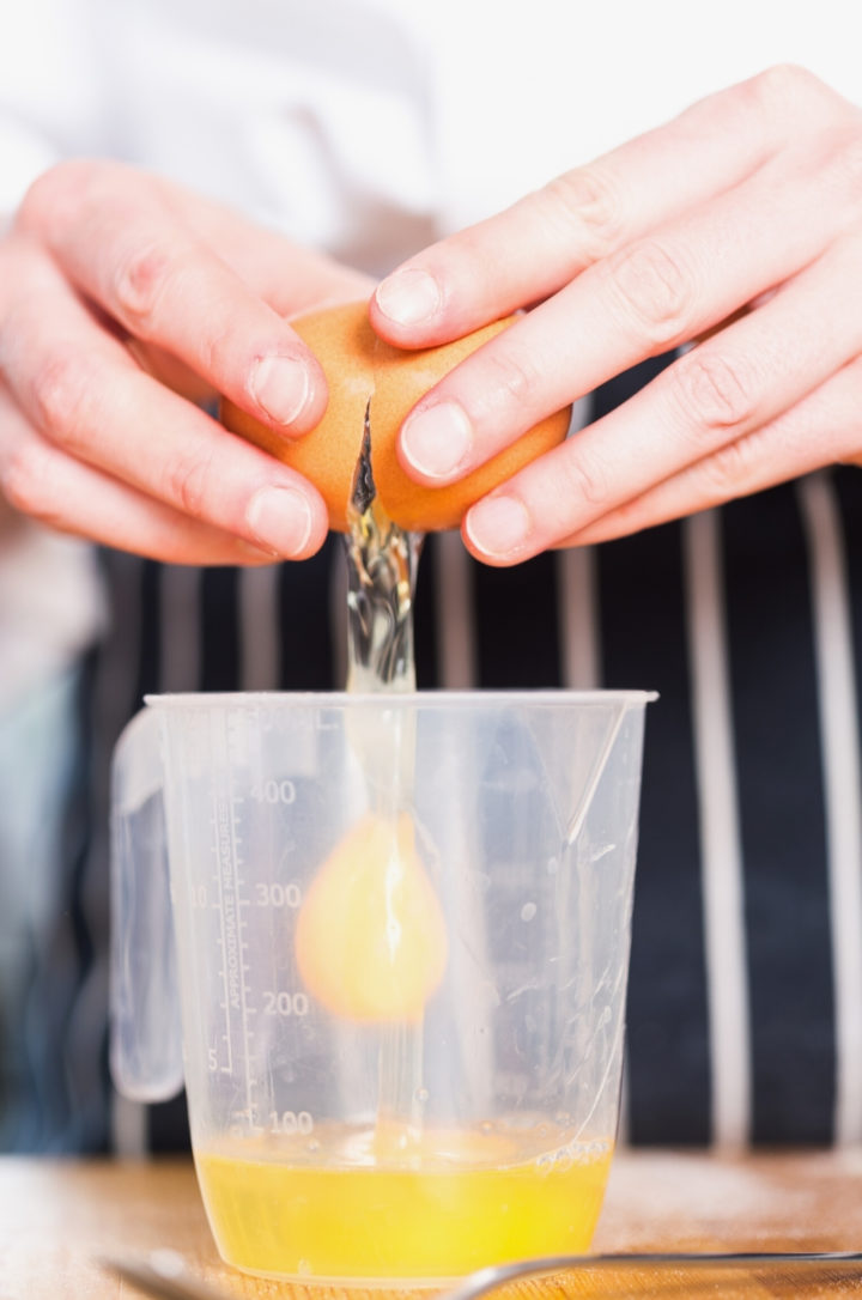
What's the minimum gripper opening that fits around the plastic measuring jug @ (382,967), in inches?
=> roughly 3.6 inches
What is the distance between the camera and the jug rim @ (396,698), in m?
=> Maybe 0.375 meters.
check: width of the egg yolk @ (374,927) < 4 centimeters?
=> Yes
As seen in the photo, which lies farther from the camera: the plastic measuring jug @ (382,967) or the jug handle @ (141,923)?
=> The jug handle is more distant.
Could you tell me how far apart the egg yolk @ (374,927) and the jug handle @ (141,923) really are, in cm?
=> Looks like 7.5 centimeters.
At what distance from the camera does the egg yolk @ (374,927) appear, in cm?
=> About 38.5 centimeters from the camera.
